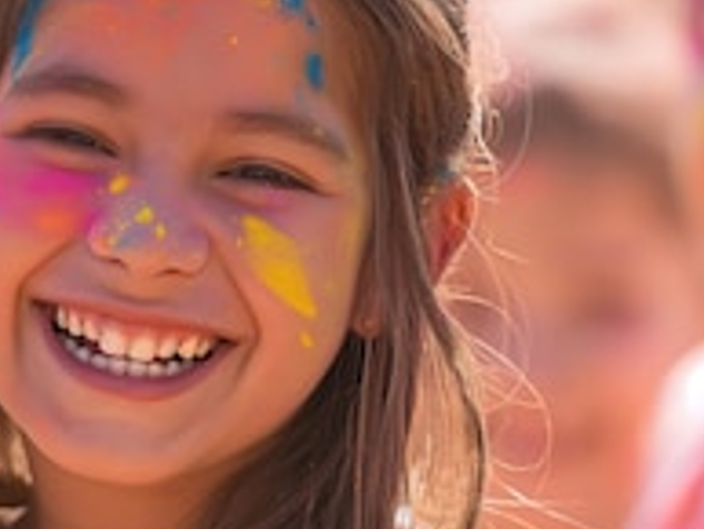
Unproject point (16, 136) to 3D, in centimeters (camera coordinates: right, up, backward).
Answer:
(-22, 8, -403)

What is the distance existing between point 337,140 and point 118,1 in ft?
0.56

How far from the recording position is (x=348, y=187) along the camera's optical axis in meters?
4.02

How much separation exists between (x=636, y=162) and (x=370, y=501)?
3.89 metres

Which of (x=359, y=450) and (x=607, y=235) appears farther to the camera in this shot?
(x=607, y=235)

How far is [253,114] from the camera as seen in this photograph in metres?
3.97

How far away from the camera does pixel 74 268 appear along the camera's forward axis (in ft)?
13.1

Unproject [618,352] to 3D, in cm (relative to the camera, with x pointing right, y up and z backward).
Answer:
(34, -11, -784)

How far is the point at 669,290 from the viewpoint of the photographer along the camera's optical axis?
7.99 m

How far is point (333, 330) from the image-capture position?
4028mm

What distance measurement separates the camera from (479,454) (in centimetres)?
409

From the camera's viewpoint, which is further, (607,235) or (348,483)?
(607,235)

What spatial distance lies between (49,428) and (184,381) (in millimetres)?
94

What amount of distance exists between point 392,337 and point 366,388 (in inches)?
2.0

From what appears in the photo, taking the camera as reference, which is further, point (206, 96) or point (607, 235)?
point (607, 235)

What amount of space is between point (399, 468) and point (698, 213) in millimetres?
2686

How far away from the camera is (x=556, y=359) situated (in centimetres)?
780

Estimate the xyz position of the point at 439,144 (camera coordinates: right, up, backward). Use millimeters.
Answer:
(59, 81, -4154)

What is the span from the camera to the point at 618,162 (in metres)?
7.91

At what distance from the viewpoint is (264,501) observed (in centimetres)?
412

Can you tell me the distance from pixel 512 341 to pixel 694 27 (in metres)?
1.10
